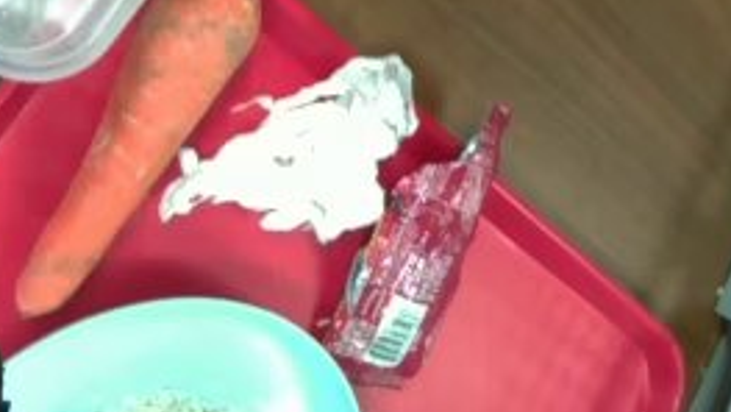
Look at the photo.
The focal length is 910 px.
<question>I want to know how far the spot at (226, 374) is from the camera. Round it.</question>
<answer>36 cm</answer>
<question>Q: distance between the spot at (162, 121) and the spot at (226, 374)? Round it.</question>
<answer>11 cm</answer>
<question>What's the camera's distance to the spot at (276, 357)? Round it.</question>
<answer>37 cm</answer>
